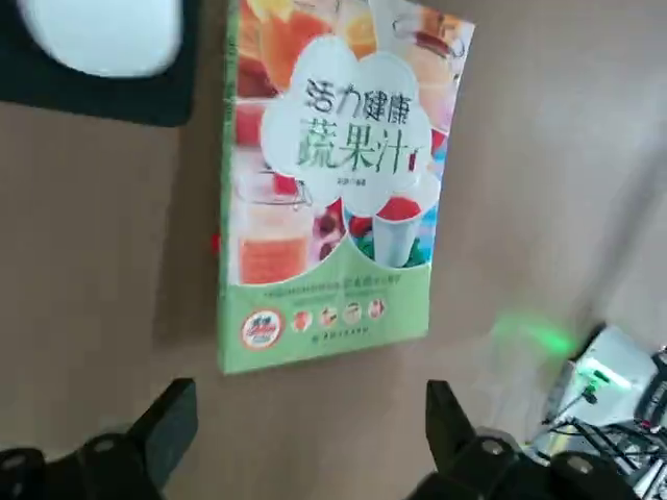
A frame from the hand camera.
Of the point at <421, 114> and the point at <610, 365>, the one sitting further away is the point at <610, 365>.
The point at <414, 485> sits 22.3 in from the camera.
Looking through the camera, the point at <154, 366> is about 10.4 in away.
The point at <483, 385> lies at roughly 22.6 in from the camera.
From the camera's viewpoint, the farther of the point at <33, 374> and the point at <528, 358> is the point at <528, 358>.
